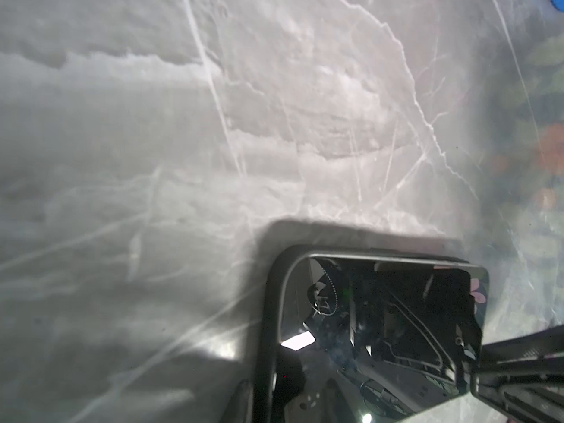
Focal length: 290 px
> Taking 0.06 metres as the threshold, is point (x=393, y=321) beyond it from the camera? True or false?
true
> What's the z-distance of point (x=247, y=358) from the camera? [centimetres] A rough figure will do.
10 centimetres
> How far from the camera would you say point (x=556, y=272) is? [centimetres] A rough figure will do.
32 centimetres
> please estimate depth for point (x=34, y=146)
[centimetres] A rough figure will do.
7 centimetres
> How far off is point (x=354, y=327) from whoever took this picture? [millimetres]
111 millimetres
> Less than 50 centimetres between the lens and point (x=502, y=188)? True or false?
true
